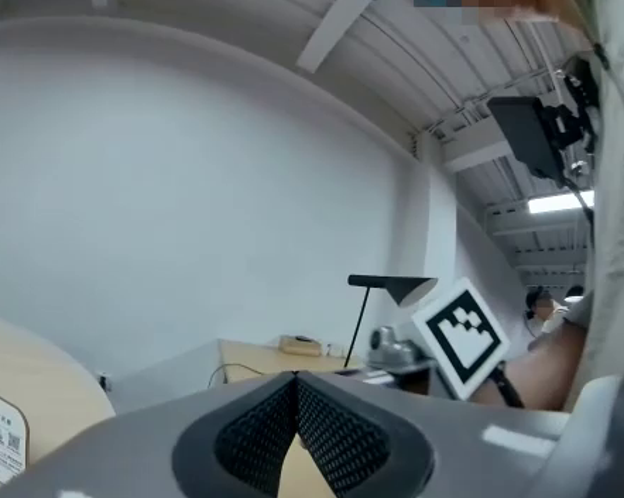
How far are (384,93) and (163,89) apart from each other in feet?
5.835

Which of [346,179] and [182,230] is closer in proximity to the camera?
[182,230]

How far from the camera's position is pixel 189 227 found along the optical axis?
101.9 centimetres

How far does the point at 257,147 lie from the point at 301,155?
304mm

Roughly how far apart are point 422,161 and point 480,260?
2.023 metres

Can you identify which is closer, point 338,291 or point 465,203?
point 338,291

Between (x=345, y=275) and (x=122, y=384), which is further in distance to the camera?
(x=345, y=275)

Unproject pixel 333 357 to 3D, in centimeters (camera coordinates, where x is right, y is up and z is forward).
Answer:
(15.2, -69.3, 126.5)

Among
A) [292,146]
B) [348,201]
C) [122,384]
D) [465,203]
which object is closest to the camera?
[122,384]

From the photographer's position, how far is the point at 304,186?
139.7 centimetres

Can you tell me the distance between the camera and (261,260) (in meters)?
1.204

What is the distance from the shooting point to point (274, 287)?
1227 mm

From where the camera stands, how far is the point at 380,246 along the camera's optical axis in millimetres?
1709

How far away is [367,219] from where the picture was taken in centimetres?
166.1

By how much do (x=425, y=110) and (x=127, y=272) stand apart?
2658 millimetres

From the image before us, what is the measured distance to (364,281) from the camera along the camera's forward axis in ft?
2.574

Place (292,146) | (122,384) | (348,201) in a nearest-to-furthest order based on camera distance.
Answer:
(122,384), (292,146), (348,201)

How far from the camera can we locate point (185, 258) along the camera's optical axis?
99.3 centimetres

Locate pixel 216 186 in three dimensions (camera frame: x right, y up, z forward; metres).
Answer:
(-0.523, 0.357, 1.112)

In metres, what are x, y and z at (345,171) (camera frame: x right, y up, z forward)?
(0.254, 0.587, 1.593)

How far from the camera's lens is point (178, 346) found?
3.001 feet

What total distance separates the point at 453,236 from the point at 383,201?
83.8 cm

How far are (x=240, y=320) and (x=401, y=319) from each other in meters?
1.237
